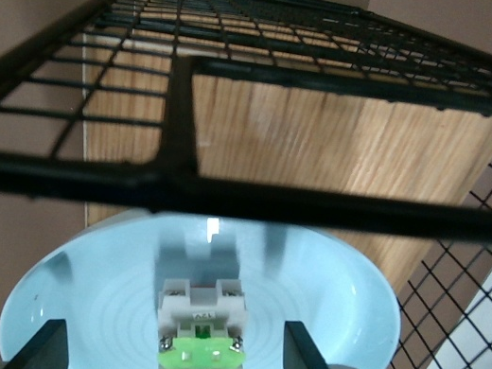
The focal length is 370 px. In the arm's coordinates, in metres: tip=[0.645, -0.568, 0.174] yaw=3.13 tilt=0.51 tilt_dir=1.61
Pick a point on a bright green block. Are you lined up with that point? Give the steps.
Bright green block: pixel (197, 354)
Where the gripper would land: (175, 341)
Error right in the picture ≈ 0.009 m
Error up in the picture ≈ 0.006 m, ignoring height (the point only appears below the landing spot because of the viewpoint)
Picture right, in the arm's axes = (cos(yaw), sin(yaw)) = (cos(3.13), sin(3.13)) = (-1.000, 0.012)
Picture up, in the arm's axes = (-sin(yaw), cos(yaw)) = (-0.012, -1.000)
Move = error right * picture right + error up * picture up = 0.009 * (-1.000, 0.012) + 0.006 * (-0.012, -1.000) = (-0.009, -0.006) m
Target = tip + move = (0.645, -0.568) + (-0.009, -0.006) = (0.636, -0.574) m
Length of the move = sqrt((-0.009)^2 + (-0.006)^2) = 0.011 m
Lined up (within 0.02 m)? 0.011 < 0.02, so yes
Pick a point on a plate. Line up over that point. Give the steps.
Plate: pixel (300, 273)
Where the gripper would land: (175, 341)
Error right in the picture ≈ 0.057 m
Error up in the picture ≈ 0.025 m
Picture right, in the arm's axes = (cos(yaw), sin(yaw)) = (cos(3.13), sin(3.13)) = (-1.000, 0.012)
Picture up, in the arm's axes = (-sin(yaw), cos(yaw)) = (-0.012, -1.000)
Move = error right * picture right + error up * picture up = 0.057 * (-1.000, 0.012) + 0.025 * (-0.012, -1.000) = (-0.057, -0.024) m
Target = tip + move = (0.645, -0.568) + (-0.057, -0.024) = (0.588, -0.592) m
Length of the move = sqrt((-0.057)^2 + (-0.024)^2) = 0.062 m
Lined up to begin with (within 0.02 m)? 0.062 >= 0.02, so no
